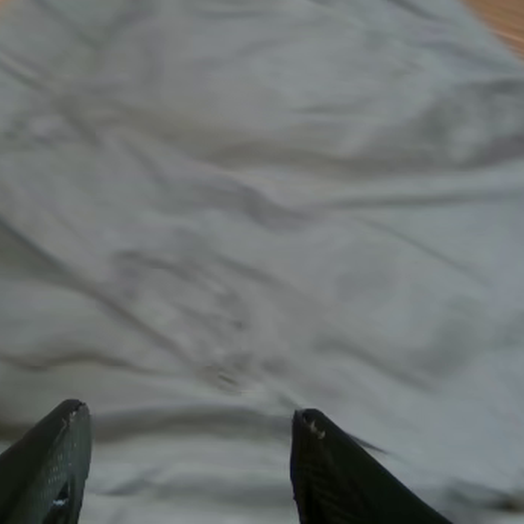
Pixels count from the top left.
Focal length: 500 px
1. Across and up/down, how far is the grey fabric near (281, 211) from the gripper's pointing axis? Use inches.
right 2.1 in, down 1.6 in
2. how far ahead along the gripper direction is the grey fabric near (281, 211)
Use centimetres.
around 21.3 cm
